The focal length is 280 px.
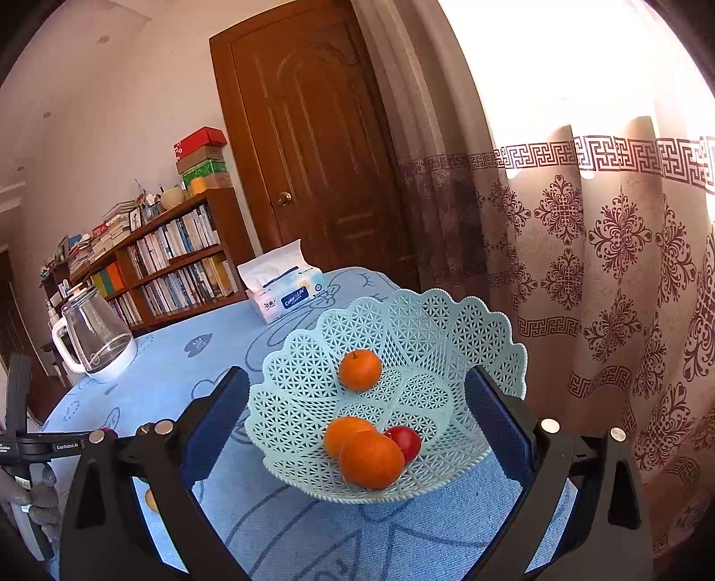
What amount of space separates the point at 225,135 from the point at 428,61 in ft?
3.513

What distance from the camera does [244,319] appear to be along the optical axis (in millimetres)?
484

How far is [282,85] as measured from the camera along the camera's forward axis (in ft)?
3.482

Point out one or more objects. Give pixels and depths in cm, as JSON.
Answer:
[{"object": "basket", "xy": [416, 340], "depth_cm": 27.2}, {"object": "red tomato", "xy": [405, 441], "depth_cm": 16.0}]

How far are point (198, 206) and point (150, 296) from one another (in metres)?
0.694

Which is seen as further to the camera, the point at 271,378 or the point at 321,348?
the point at 321,348

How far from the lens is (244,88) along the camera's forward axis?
106.1 cm

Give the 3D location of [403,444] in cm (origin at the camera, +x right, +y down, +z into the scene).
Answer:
(3.2, 9.9, 15.9)

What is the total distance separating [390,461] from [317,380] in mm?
140

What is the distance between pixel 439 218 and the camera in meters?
0.882

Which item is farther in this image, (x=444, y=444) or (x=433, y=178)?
(x=433, y=178)

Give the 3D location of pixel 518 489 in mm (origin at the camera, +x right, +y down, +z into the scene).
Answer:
(103, 123, 116)

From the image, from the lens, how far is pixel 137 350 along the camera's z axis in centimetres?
48.1

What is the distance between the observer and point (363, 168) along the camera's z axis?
1.226m

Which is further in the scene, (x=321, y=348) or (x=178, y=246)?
(x=178, y=246)

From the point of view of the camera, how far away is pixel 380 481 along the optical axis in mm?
126

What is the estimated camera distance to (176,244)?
48.19 inches

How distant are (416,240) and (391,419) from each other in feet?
3.150
